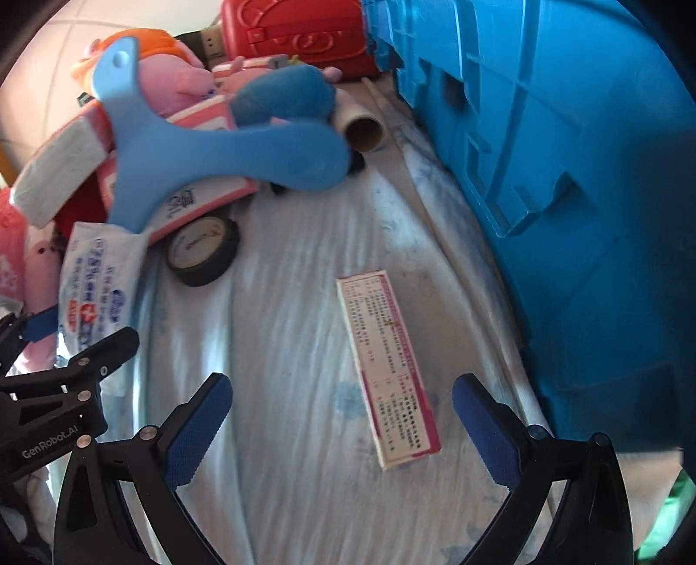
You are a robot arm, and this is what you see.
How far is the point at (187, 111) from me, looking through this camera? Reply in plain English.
In this image, the depth of the point at (187, 111) is roughly 15.1 cm.
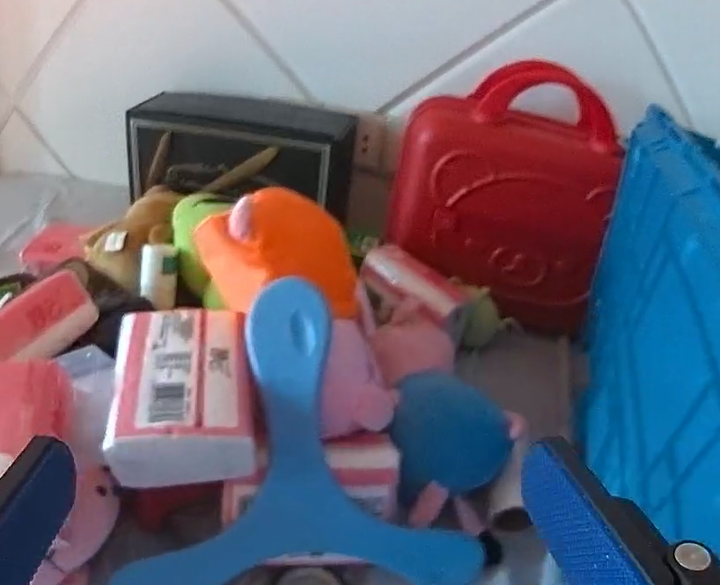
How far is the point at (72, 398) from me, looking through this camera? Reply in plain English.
In this image, the depth of the point at (72, 398) is roughly 31.3 cm.
